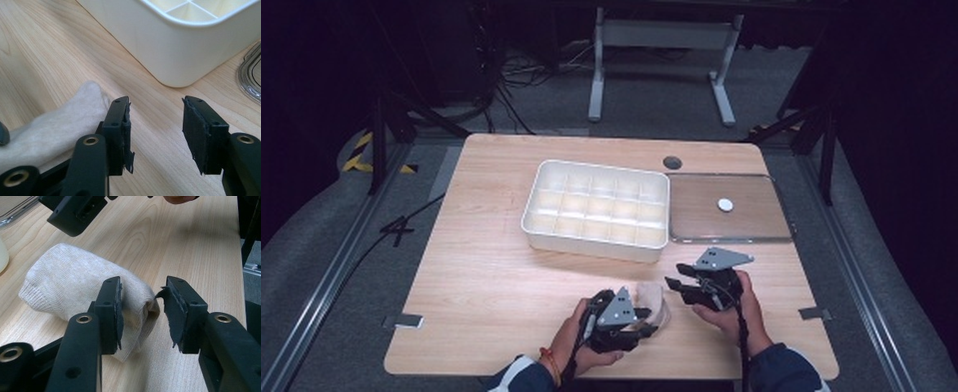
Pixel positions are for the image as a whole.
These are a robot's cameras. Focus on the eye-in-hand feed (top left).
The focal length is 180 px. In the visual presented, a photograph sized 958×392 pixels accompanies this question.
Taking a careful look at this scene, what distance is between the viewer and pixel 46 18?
24.9cm

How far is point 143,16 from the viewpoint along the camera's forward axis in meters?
0.131

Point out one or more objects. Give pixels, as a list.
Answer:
- sock [50,126]

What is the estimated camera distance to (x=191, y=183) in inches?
4.98

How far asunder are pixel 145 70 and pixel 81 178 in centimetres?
14.9

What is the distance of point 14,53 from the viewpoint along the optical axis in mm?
213

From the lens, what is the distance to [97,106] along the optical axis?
0.116 meters

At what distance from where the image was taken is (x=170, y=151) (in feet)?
0.460

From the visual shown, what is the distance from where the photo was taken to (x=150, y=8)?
117 millimetres

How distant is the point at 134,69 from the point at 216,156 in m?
0.136

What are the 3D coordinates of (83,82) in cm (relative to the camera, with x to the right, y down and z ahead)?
(-4.7, -1.5, 18.4)

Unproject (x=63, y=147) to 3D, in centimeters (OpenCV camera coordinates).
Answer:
(-3.6, 2.7, 9.8)

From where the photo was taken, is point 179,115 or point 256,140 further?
point 179,115

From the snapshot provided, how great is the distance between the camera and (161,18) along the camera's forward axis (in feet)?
0.373

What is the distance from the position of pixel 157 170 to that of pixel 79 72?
0.408 feet

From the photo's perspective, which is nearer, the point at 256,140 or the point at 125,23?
the point at 256,140

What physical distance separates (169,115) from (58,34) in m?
0.172

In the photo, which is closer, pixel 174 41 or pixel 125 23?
pixel 174 41
